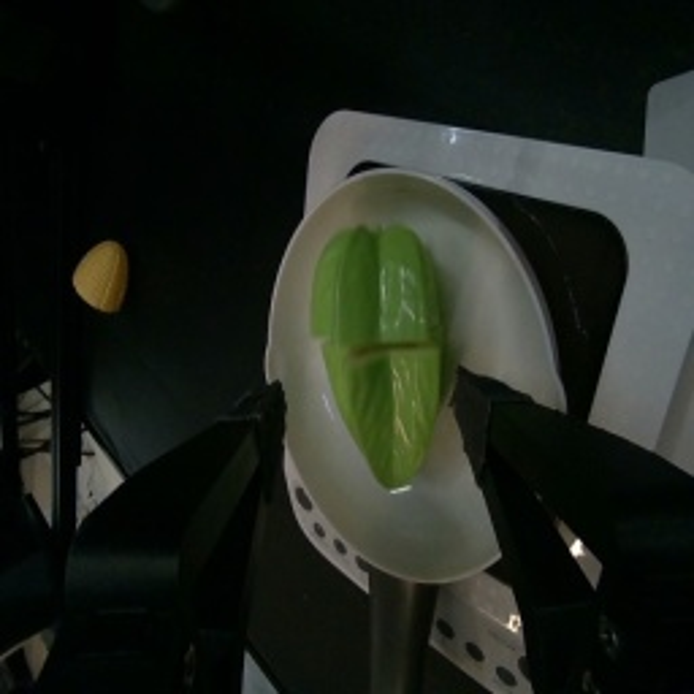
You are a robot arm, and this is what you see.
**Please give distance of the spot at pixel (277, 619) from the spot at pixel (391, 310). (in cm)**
roughly 21.4 centimeters

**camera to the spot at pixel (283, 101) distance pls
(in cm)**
roughly 22.6 centimeters

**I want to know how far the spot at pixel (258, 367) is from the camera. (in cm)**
roughly 26.3 centimeters

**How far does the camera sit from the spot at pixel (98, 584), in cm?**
roughly 7.0 centimeters

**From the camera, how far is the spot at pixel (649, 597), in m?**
roughly 0.069 meters

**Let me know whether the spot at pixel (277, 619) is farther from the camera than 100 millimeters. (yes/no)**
yes

